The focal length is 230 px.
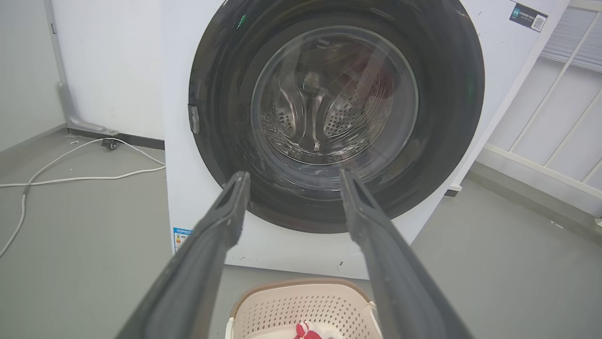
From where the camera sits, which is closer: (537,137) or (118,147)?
(118,147)

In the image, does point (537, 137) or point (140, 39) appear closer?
point (140, 39)

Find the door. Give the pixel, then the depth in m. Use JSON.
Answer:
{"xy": [451, 94], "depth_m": 0.373}

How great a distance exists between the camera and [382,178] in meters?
0.475

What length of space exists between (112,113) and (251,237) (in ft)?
3.022

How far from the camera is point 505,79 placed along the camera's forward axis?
393 mm

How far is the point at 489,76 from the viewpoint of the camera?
1.280 feet

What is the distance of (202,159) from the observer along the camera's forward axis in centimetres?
45.7

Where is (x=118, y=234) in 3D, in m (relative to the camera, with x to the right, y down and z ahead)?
(-0.533, 0.213, 0.670)

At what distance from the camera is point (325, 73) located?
42.5 centimetres

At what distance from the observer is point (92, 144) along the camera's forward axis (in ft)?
3.344

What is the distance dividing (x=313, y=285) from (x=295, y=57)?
1.529 ft

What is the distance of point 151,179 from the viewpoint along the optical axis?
91.2cm

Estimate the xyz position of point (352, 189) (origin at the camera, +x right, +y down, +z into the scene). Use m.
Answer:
(0.021, 0.011, 0.092)

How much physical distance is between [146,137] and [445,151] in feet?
3.855

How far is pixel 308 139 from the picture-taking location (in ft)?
1.642

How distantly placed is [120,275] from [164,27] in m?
0.598

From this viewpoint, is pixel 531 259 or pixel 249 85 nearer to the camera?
pixel 249 85
